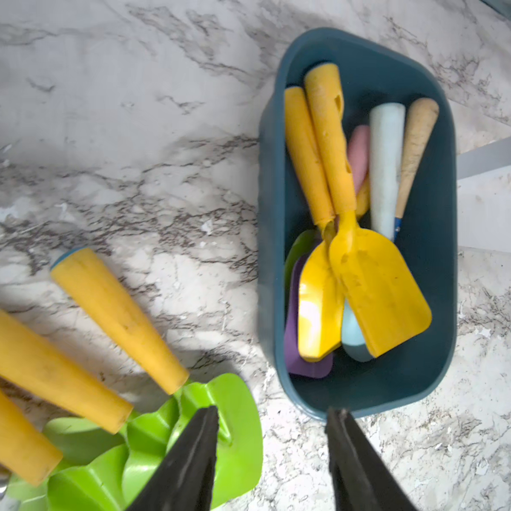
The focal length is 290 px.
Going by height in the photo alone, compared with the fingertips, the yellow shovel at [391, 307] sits higher.
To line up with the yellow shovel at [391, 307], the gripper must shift right.
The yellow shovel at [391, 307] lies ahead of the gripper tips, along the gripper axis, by 110 mm.
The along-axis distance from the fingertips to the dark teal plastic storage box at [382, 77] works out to 201 mm.
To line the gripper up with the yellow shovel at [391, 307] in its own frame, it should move 88 mm right and 35 mm down.
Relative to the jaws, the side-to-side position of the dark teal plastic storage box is 88 mm right.
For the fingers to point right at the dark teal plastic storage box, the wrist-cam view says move up.
